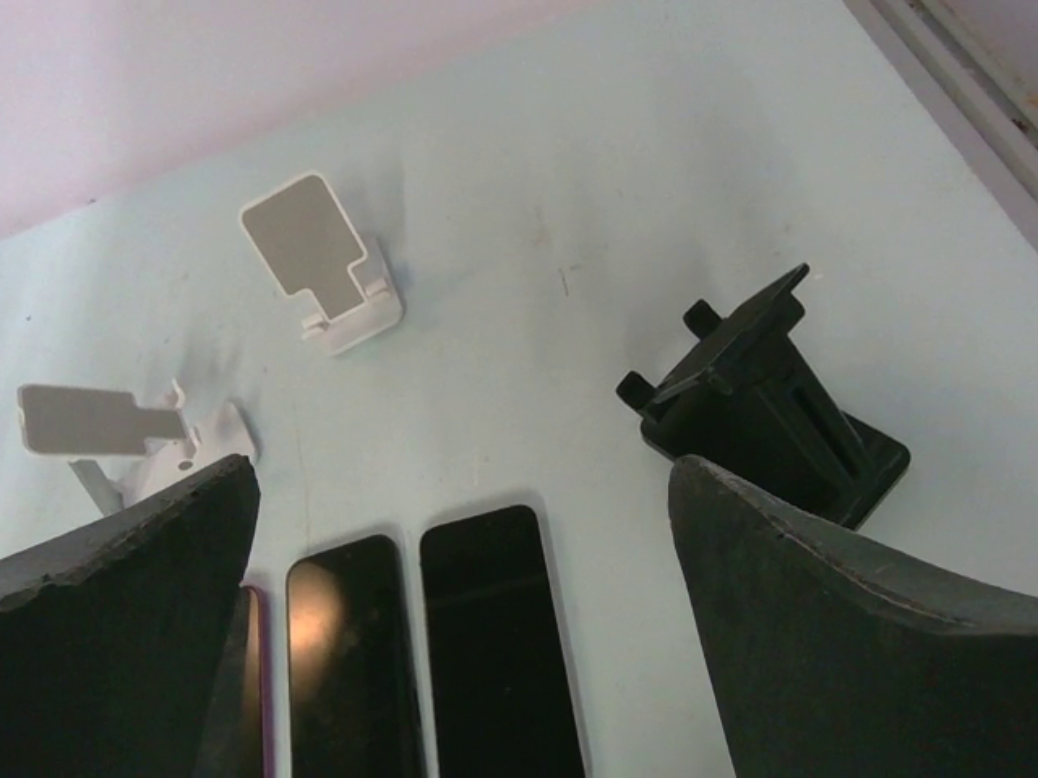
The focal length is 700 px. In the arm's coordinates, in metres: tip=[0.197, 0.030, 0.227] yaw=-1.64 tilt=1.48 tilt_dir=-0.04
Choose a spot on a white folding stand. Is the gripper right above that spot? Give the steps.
White folding stand: at (326, 263)
Spot straight below the gripper: (635, 678)
Error right in the picture ≈ -0.160 m
Error up in the picture ≈ 0.264 m
Picture right, in the arm's axes = (cos(yaw), sin(yaw)) = (cos(-1.64), sin(-1.64)) = (-0.069, -0.998)
Picture up, in the arm's axes = (-sin(yaw), cos(yaw)) = (0.998, -0.069)
Move = error right × picture right + error up × picture up = -0.160 × (-0.069, -0.998) + 0.264 × (0.998, -0.069) = (0.275, 0.141) m
Target = tip + move = (0.197, 0.030) + (0.275, 0.141) = (0.472, 0.171) m
Distance to move = √(0.275² + 0.141²) = 0.309 m
Lined up (within 0.02 m)? 0.309 ≥ 0.02, so no
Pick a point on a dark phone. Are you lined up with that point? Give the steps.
Dark phone: at (235, 720)
Spot straight below the gripper: (635, 678)
Error right in the picture ≈ -0.213 m
Error up in the picture ≈ -0.009 m
Picture right, in the arm's axes = (cos(yaw), sin(yaw)) = (cos(-1.64), sin(-1.64)) = (-0.069, -0.998)
Picture up, in the arm's axes = (-sin(yaw), cos(yaw)) = (0.998, -0.069)
Move = error right × picture right + error up × picture up = -0.213 × (-0.069, -0.998) + (-0.009) × (0.998, -0.069) = (0.006, 0.213) m
Target = tip + move = (0.197, 0.030) + (0.006, 0.213) = (0.203, 0.243) m
Distance to move = √(0.006² + 0.213²) = 0.213 m
Lined up (within 0.02 m)? 0.213 ≥ 0.02, so no
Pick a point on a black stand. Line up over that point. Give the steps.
Black stand: at (742, 409)
Spot straight below the gripper: (635, 678)
Error right in the picture ≈ 0.069 m
Error up in the picture ≈ 0.092 m
Picture right, in the arm's axes = (cos(yaw), sin(yaw)) = (cos(-1.64), sin(-1.64)) = (-0.069, -0.998)
Picture up, in the arm's axes = (-sin(yaw), cos(yaw)) = (0.998, -0.069)
Move = error right × picture right + error up × picture up = 0.069 × (-0.069, -0.998) + 0.092 × (0.998, -0.069) = (0.087, -0.075) m
Target = tip + move = (0.197, 0.030) + (0.087, -0.075) = (0.284, -0.045) m
Distance to move = √(0.087² + (-0.075)²) = 0.115 m
Lined up before the move (within 0.02 m)? 0.115 ≥ 0.02, so no
